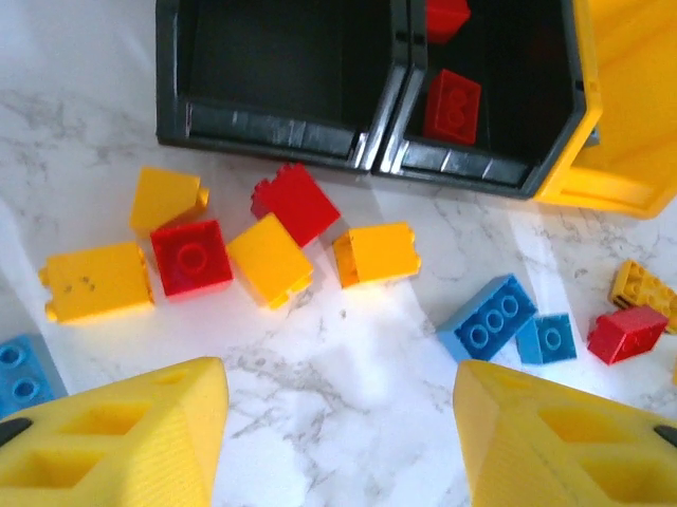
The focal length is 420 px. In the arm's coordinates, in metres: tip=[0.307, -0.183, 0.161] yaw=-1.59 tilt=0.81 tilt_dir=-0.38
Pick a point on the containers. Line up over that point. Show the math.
Containers: at (280, 129)
Where the gripper would land: (249, 361)
Error right in the image ≈ 0.004 m
Error up in the image ≈ 0.123 m
Image right, in the arm's axes = (cos(yaw), sin(yaw)) = (cos(-1.59), sin(-1.59)) = (-0.019, -1.000)
Image up, in the arm's axes = (-sin(yaw), cos(yaw)) = (1.000, -0.019)
Move = error right * image right + error up * image up = 0.004 * (-0.019, -1.000) + 0.123 * (1.000, -0.019) = (0.123, -0.006) m
Goal = tip + move = (0.307, -0.183) + (0.123, -0.006) = (0.430, -0.189) m
Length of the move = sqrt(0.123^2 + (-0.006)^2) = 0.123 m
Lined up to begin with (within 0.02 m)? 0.123 >= 0.02, so no
